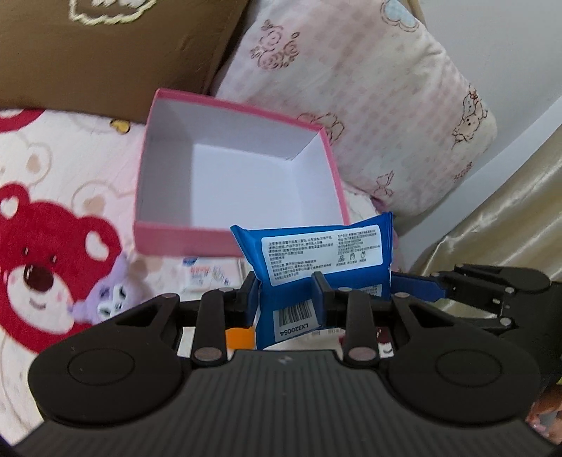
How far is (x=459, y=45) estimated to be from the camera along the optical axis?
0.382 metres

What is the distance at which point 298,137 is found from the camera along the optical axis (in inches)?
17.86

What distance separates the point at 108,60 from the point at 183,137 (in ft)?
0.624

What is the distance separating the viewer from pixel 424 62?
348mm

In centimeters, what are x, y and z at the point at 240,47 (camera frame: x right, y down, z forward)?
(-6.8, -27.4, 33.6)

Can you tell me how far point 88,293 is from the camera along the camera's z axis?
0.257 meters

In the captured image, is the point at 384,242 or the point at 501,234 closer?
the point at 384,242

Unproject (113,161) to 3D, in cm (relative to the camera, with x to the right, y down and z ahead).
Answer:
(-26.5, -9.9, 33.7)

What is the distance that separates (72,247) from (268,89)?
0.371 m

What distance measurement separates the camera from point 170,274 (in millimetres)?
331

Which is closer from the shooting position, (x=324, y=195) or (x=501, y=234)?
(x=324, y=195)

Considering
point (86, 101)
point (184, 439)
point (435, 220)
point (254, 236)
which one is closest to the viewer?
point (184, 439)

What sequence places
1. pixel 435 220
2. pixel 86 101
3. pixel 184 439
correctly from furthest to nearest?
pixel 435 220 > pixel 86 101 > pixel 184 439

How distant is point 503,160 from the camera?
67.2 cm

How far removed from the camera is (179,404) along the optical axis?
44mm

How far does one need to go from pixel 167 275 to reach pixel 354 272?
26.7 cm

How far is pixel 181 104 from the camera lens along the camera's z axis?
333 mm

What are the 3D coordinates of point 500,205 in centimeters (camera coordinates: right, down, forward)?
(60.0, -5.4, 54.5)

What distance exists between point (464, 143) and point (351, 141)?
0.284 m

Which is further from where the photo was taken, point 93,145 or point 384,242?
point 93,145

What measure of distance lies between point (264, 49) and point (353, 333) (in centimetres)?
39.9

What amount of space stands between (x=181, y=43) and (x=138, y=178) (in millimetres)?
211

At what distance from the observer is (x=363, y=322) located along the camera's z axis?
0.077 meters
